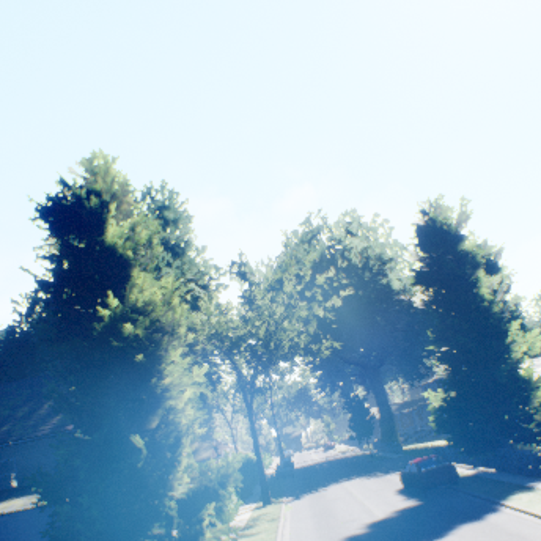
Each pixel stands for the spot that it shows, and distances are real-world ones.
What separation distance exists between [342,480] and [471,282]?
19.9m

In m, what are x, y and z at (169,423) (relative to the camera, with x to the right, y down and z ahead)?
(-3.49, 5.35, 16.72)

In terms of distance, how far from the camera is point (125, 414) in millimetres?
16871

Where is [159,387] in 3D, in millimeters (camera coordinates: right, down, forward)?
(-3719, 4014, 16496)

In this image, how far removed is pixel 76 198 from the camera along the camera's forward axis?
66.9 feet

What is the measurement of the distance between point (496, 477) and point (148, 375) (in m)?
18.7

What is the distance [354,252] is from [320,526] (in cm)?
4309

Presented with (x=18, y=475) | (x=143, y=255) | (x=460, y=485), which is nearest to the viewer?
(x=143, y=255)

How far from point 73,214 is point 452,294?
67.3ft

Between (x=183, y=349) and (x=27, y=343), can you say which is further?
(x=27, y=343)

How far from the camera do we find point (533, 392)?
83.6ft

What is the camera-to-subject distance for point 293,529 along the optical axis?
21798 millimetres

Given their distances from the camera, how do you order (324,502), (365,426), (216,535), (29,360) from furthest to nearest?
1. (365,426)
2. (29,360)
3. (324,502)
4. (216,535)

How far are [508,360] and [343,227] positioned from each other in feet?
138

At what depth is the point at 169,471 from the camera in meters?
15.4

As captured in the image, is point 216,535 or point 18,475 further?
point 18,475

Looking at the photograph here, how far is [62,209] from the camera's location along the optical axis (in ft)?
61.8

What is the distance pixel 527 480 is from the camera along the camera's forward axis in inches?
851

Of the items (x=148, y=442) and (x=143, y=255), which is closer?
(x=148, y=442)

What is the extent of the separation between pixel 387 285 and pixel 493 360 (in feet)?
113

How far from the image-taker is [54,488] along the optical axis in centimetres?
1478

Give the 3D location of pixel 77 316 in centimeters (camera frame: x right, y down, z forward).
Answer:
(-619, 161, 1623)

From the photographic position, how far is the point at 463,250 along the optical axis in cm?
2839
